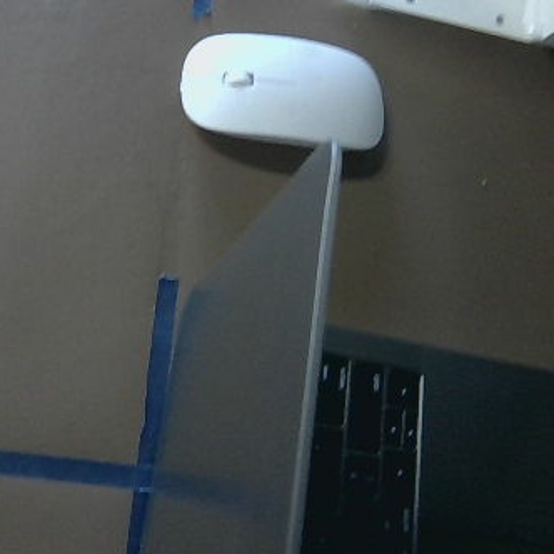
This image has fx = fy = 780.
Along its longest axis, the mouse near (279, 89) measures 10.9cm.
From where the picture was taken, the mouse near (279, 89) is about 39.4cm away.
